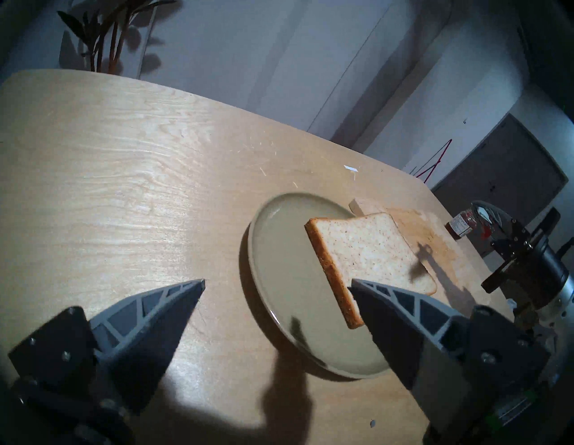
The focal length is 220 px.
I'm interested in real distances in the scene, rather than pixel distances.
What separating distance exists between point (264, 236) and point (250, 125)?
25.0 centimetres

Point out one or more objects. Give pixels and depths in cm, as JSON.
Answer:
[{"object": "bread", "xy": [366, 251], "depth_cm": 23.8}]

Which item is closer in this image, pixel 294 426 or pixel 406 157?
pixel 294 426

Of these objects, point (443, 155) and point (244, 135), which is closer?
point (244, 135)

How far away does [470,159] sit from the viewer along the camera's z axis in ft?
10.96

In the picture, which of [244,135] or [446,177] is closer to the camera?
[244,135]

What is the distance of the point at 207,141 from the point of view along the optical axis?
0.921 feet

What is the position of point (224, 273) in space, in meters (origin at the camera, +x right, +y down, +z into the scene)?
(-0.047, 0.043, 0.176)

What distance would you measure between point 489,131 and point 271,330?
189.76 inches

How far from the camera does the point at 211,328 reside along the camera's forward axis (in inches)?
5.70

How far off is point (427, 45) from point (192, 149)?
2.52 m

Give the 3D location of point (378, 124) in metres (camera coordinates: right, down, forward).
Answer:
(0.977, -0.981, 2.115)

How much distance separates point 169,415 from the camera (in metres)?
0.10

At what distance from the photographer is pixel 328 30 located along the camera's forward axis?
122.1cm

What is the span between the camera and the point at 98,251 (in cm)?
13.6

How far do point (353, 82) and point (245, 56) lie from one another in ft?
3.20

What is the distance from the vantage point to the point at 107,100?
0.23 metres

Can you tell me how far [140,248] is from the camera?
154 millimetres
